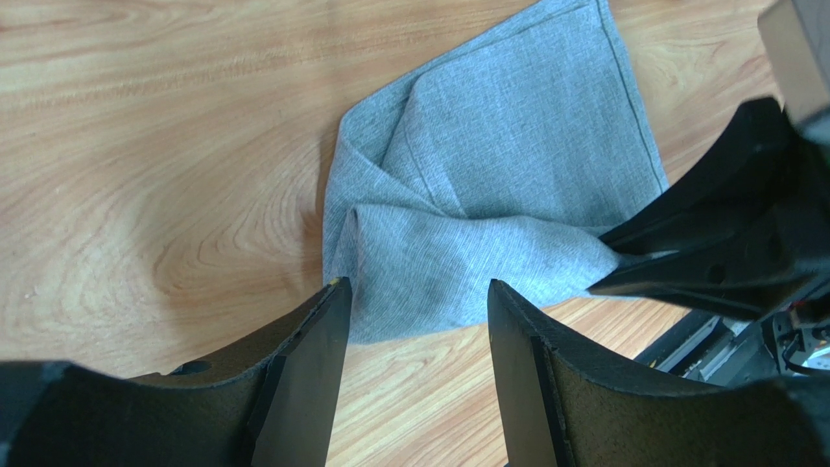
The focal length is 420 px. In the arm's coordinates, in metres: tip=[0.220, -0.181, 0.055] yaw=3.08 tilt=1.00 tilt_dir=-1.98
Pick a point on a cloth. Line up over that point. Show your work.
Cloth: pixel (497, 163)
Spot straight below the gripper: (390, 286)
Gap right in the image: about 0.073 m
Gap up in the image: about 0.063 m
Image right, in the arm's axes = (cos(yaw), sin(yaw)) = (cos(3.08), sin(3.08)) = (-0.998, 0.062)
Image up, in the arm's axes = (-sin(yaw), cos(yaw)) = (-0.062, -0.998)
Move = gap right * image right + gap up * image up = 0.073 * (-0.998, 0.062) + 0.063 * (-0.062, -0.998) = (-0.077, -0.058) m
Goal = tip + move = (0.220, -0.181) + (-0.077, -0.058) = (0.143, -0.239) m
Distance to move = sqrt((-0.077)^2 + (-0.058)^2) = 0.096 m
Lined up to begin with (within 0.02 m)? 0.096 >= 0.02, so no
